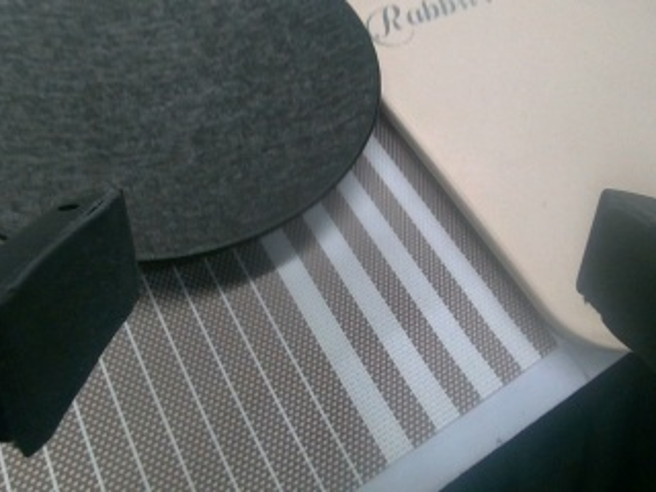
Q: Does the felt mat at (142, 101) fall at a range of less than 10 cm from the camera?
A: No
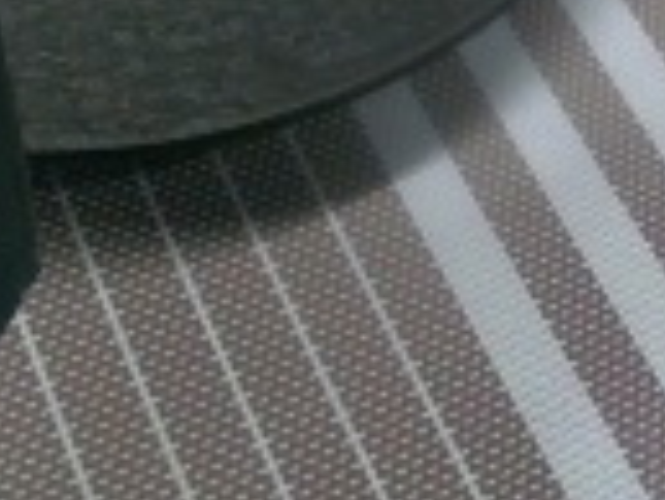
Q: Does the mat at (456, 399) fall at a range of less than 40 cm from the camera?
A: Yes
